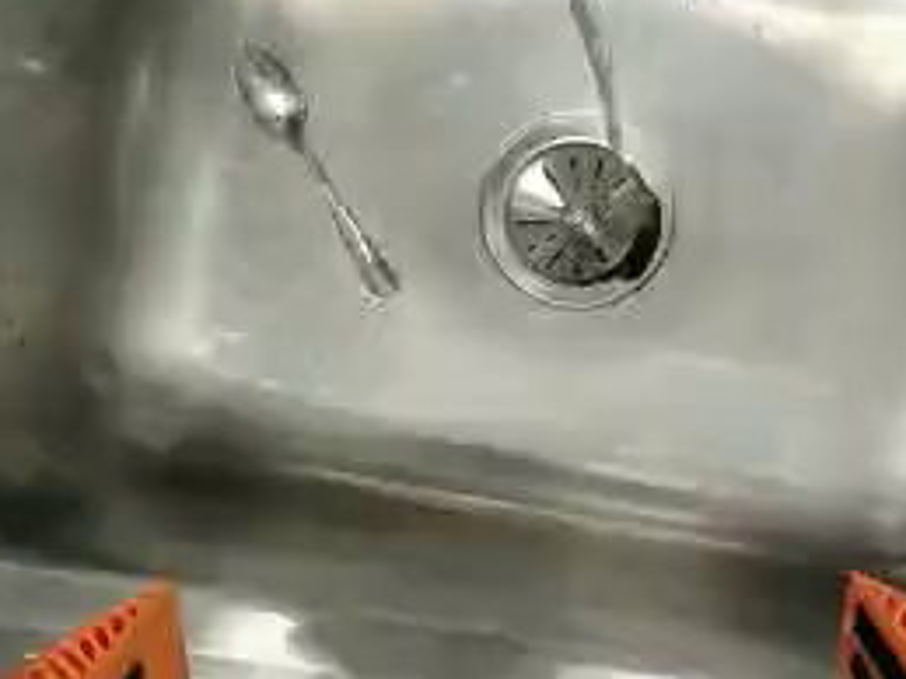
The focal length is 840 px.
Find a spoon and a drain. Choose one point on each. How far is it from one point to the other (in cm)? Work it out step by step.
Spoon: pixel (274, 96), depth ≈ 47.4 cm
Drain: pixel (568, 215), depth ≈ 48.6 cm
Difference in the image plane ≈ 18.0 cm
Depth difference = 48.6 − 47.4 = 1.2 cm
Straight-line distance = √(difference in the image plane² + depth difference²) = √(18.0² + 1.2²) = 18.0 cm
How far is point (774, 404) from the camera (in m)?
0.477
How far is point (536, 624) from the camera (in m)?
0.293
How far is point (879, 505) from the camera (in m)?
0.464
